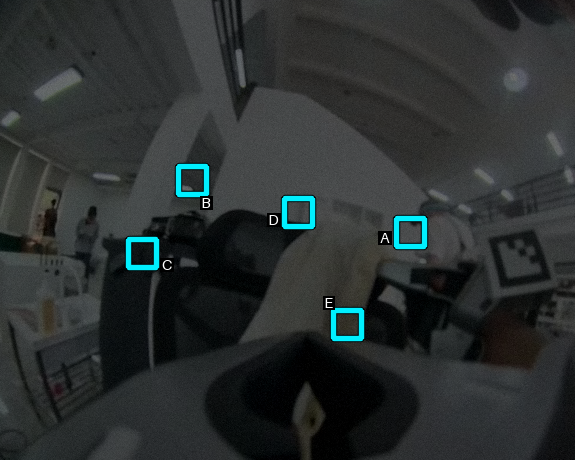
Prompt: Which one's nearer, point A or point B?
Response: Point A.

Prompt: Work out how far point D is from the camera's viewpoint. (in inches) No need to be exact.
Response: About 84 in.

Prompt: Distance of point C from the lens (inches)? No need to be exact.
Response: About 25 in.

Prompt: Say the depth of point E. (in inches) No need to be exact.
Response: About 9 in.

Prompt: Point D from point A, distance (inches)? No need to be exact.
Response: About 68 in.

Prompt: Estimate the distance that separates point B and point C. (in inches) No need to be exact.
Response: About 139 in.

